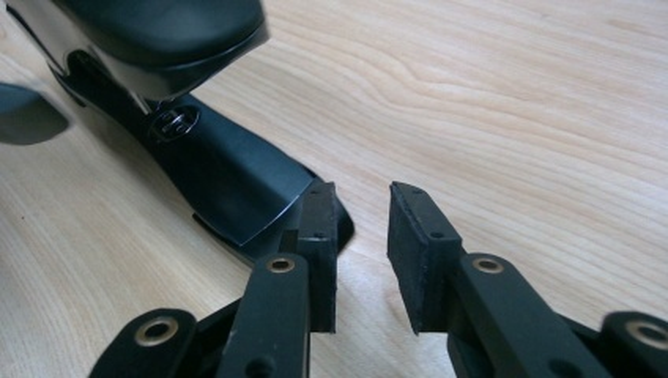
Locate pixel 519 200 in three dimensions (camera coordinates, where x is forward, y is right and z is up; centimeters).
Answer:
(15.0, 8.2, -0.5)

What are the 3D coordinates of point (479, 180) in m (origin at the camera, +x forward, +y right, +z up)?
(0.158, 0.067, 0.004)

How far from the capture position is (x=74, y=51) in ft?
0.601

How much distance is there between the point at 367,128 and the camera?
0.601ft

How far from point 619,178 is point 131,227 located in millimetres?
225

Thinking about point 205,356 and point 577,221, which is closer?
point 205,356

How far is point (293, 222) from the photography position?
5.50 inches

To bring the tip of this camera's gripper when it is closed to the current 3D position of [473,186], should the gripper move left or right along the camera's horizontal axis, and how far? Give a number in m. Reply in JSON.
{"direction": "right", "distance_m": 0.055}

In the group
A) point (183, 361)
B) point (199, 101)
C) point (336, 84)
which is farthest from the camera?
point (336, 84)

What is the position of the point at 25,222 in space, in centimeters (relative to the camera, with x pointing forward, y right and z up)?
(17.1, -15.4, -1.7)

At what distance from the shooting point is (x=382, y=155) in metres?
0.172

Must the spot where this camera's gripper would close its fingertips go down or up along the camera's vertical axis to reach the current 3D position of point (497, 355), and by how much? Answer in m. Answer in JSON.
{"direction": "down", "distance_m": 0.018}

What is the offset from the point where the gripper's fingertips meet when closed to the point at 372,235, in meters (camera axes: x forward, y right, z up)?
(0.035, 0.008, -0.014)

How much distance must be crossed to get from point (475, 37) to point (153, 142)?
201mm

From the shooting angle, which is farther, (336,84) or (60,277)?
(336,84)

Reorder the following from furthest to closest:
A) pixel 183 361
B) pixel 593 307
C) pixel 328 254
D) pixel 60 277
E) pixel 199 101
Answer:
pixel 199 101 > pixel 60 277 > pixel 593 307 > pixel 328 254 > pixel 183 361

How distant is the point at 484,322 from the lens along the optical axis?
5.5cm

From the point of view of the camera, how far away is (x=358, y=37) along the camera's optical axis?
0.230m

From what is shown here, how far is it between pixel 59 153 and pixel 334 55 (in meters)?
0.174

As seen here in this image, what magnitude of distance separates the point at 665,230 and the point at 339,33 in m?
0.203

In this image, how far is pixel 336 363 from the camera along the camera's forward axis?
12.2 cm

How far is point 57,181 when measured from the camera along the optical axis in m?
0.184

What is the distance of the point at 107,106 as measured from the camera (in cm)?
19.1

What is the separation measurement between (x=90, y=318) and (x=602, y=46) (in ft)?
0.979

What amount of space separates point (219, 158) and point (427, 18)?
0.173m

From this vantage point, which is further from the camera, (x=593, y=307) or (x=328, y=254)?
(x=593, y=307)

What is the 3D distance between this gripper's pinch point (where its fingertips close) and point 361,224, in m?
0.041
